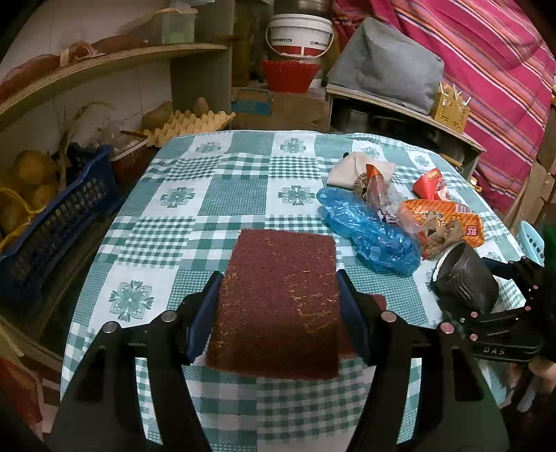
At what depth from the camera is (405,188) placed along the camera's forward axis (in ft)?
1.035

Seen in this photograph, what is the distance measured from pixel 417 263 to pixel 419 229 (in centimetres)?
3.5

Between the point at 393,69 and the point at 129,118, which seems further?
the point at 393,69

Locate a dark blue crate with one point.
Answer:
(52, 223)

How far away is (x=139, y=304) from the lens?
5.89 inches

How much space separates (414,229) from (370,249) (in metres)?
0.055

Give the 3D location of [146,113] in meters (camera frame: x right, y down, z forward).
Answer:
(-0.422, -0.344, 0.528)

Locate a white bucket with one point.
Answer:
(299, 35)

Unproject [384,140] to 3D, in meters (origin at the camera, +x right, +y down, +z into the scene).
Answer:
(0.246, -0.186, 0.428)

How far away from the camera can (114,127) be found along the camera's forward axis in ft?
1.218

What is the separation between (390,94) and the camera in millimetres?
695

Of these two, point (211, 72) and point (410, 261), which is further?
point (211, 72)

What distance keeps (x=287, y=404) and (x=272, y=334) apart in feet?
0.256

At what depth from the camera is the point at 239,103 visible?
2.250 ft

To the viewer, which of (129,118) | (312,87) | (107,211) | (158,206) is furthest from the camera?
(312,87)

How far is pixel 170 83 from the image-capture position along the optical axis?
25.08 inches

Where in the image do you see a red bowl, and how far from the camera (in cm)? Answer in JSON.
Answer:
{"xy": [290, 75], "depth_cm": 63.3}

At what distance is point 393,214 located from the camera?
0.197 metres

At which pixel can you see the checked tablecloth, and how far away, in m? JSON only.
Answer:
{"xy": [195, 209], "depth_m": 0.245}

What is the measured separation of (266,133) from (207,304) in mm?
370

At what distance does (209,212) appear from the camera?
0.791ft

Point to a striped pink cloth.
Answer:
(487, 70)
